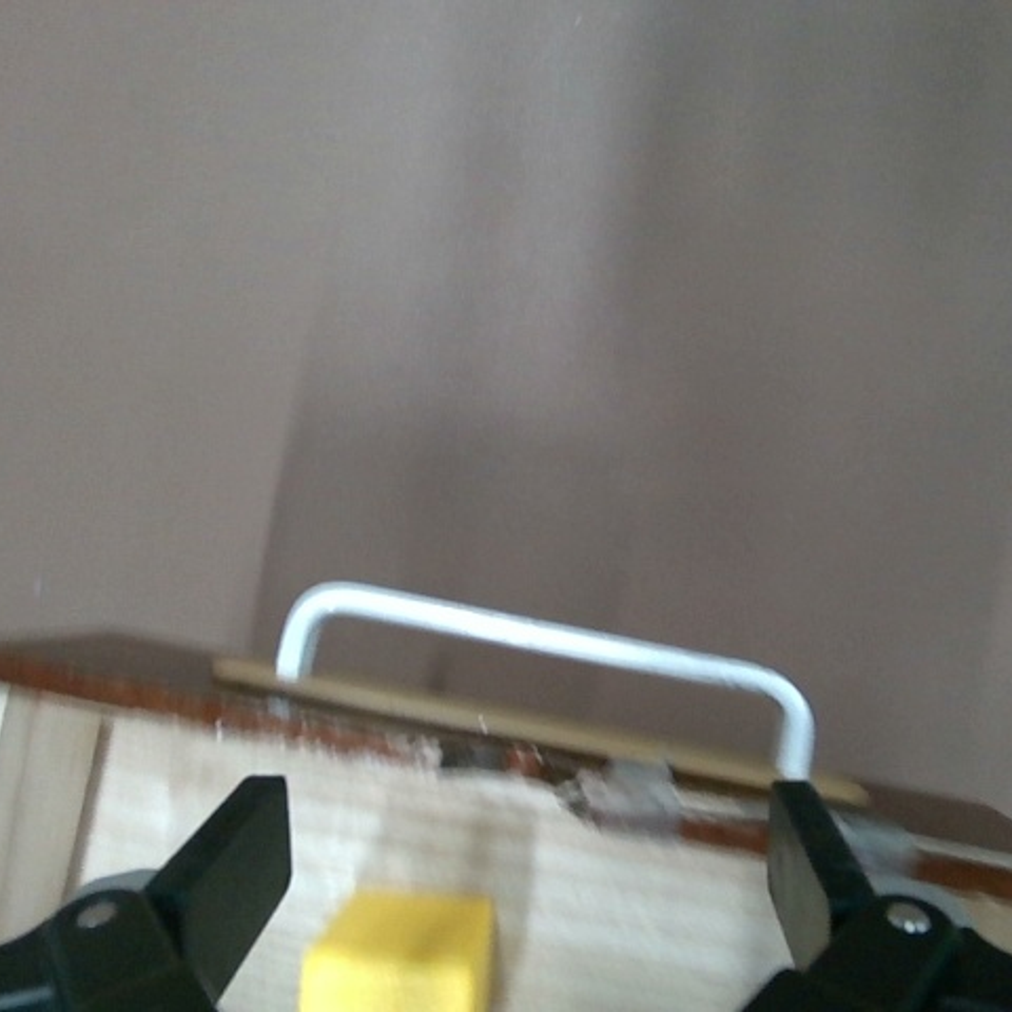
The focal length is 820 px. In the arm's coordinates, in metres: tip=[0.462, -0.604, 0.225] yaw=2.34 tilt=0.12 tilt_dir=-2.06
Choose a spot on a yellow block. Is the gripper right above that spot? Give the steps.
Yellow block: pixel (401, 951)
Where the gripper would land: (551, 750)
Offset right in the image: about -0.053 m
Offset up in the image: about -0.075 m
Image right, in the arm's axes = (cos(yaw), sin(yaw)) = (cos(2.34), sin(2.34)) = (-0.696, 0.718)
Image up, in the arm's axes = (-sin(yaw), cos(yaw)) = (-0.718, -0.696)
Move = offset right * image right + offset up * image up = -0.053 * (-0.696, 0.718) + (-0.075) * (-0.718, -0.696) = (0.091, 0.014) m
Target = tip + move = (0.462, -0.604) + (0.091, 0.014) = (0.553, -0.590) m
Distance to move = sqrt(0.091^2 + 0.014^2) = 0.092 m
Lined up (within 0.02 m)? 0.092 >= 0.02, so no
